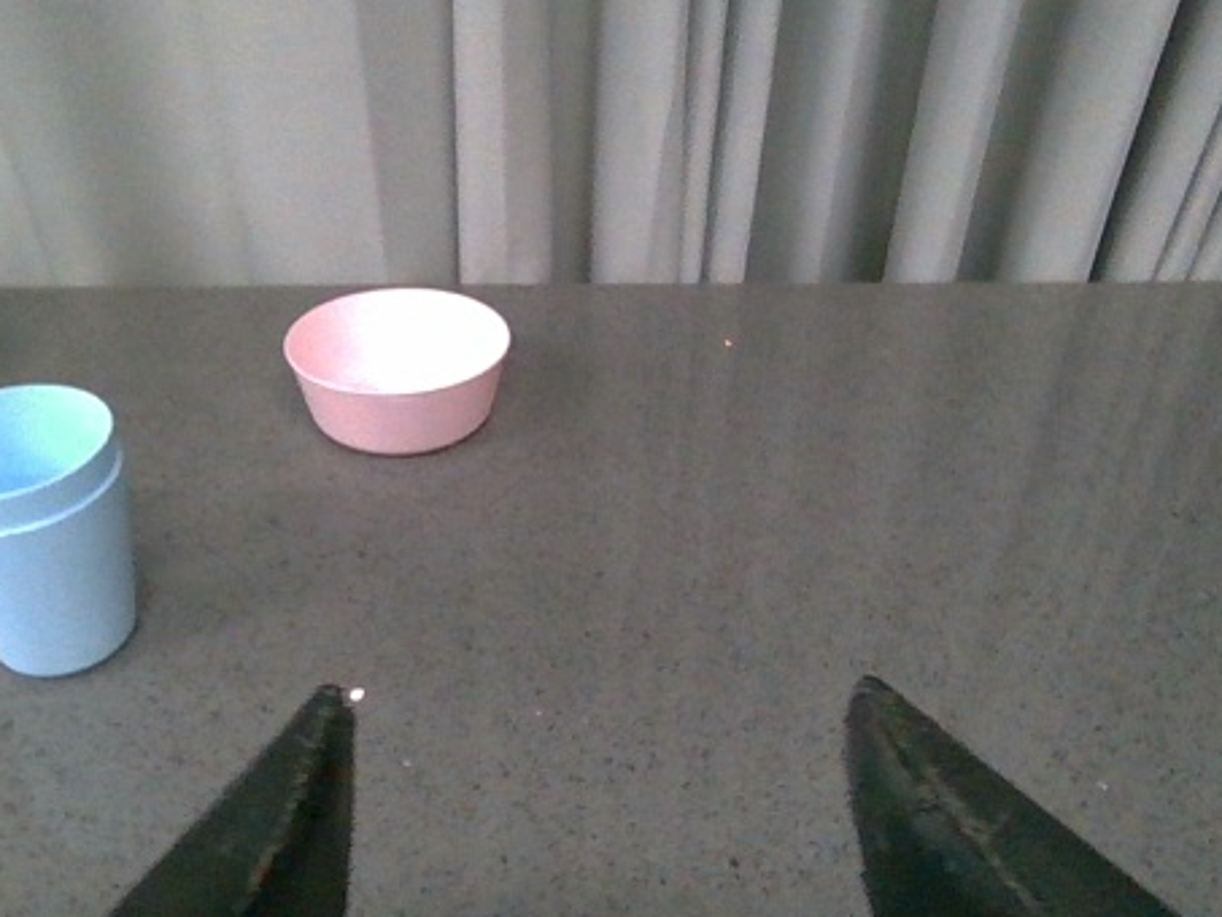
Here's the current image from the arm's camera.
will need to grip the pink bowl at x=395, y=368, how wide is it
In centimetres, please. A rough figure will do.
The real width of the pink bowl at x=395, y=368 is roughly 11 centimetres.
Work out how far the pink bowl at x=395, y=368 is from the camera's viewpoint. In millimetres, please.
The distance between the lens and the pink bowl at x=395, y=368 is 629 millimetres.
